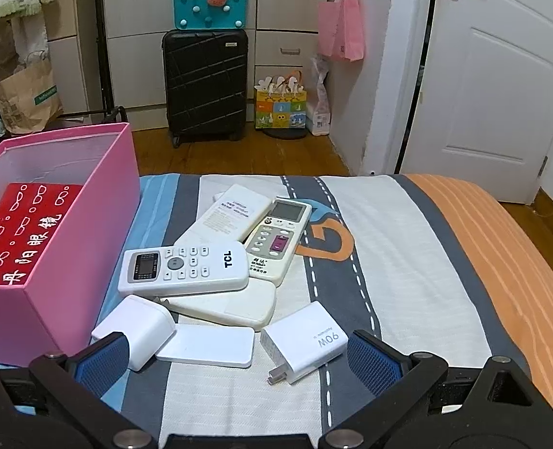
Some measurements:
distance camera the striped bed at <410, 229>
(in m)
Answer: Around 0.43 metres.
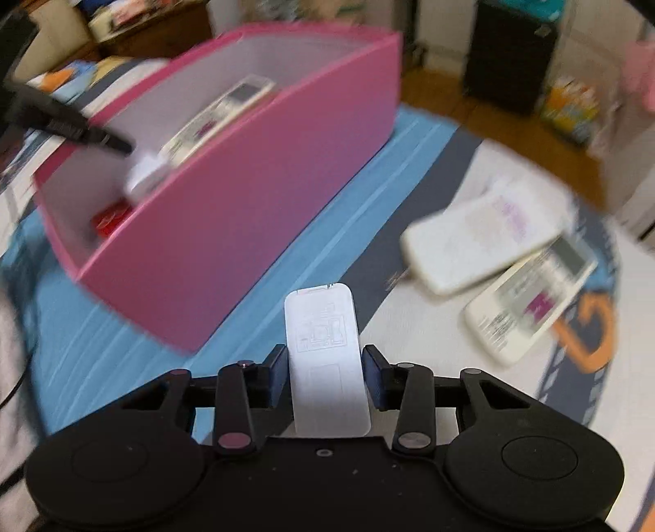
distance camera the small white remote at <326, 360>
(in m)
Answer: Around 0.13 metres.
